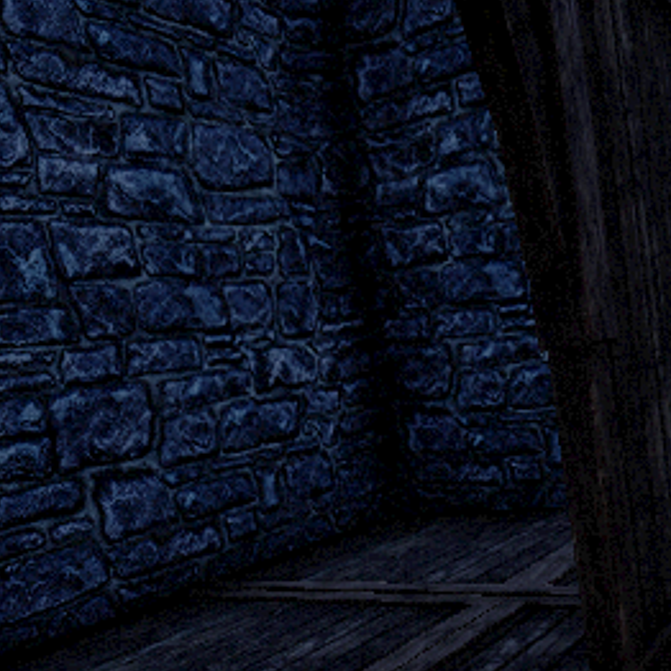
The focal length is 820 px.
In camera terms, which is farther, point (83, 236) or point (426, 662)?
point (83, 236)

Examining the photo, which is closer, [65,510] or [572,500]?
[572,500]

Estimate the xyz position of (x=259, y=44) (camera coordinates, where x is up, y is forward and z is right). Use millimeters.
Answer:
(2580, 8206, -595)

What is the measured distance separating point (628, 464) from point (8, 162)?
4.84 metres

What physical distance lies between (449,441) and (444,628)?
13.3 ft

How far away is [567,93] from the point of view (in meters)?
2.61

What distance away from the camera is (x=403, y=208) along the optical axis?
27.9 feet

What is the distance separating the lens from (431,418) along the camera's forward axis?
8353 millimetres

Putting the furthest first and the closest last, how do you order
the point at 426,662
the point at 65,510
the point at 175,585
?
1. the point at 175,585
2. the point at 65,510
3. the point at 426,662

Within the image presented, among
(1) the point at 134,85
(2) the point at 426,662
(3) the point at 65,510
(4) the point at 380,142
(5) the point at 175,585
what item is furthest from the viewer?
(4) the point at 380,142

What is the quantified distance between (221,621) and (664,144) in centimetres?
400

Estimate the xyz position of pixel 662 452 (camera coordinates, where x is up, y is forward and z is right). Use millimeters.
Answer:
(-477, 3138, 1335)

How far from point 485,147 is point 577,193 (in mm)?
5498

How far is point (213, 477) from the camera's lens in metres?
6.90

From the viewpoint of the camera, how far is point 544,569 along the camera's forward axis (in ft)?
16.6

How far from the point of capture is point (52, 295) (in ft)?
20.3

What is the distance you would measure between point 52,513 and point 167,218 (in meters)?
2.51

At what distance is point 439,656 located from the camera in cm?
382

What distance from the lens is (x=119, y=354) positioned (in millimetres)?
6472

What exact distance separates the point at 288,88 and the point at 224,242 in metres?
1.88

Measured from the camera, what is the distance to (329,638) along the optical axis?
4.59m

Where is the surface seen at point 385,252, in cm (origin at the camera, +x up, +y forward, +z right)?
(79, 860, 57)
